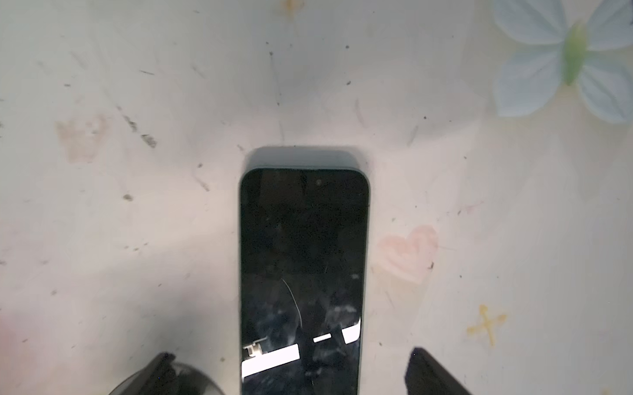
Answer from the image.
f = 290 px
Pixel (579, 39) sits 18.1 centimetres from the camera.
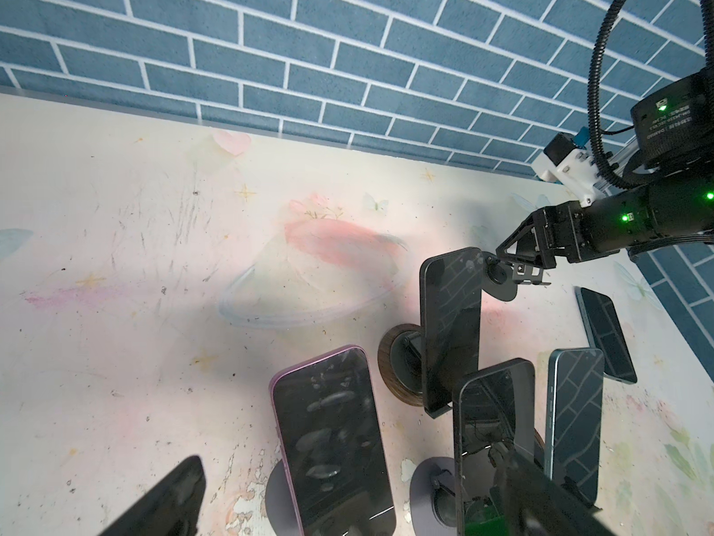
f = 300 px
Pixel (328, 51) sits 44.8 centimetres from the camera.
